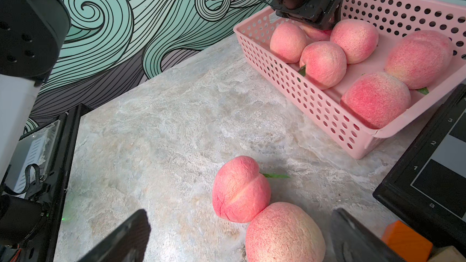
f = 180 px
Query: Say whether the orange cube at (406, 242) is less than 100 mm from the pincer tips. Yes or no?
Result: no
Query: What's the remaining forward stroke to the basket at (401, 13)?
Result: 314 mm
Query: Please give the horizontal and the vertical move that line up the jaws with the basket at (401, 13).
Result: right: 297 mm, up: 91 mm
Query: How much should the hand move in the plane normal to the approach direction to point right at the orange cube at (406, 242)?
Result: right: 167 mm, down: 98 mm
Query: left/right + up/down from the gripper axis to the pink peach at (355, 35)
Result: right: 202 mm, up: 60 mm
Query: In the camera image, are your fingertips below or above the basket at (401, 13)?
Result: below
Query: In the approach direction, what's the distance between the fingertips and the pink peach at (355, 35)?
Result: 276 mm
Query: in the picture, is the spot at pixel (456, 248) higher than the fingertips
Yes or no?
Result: no
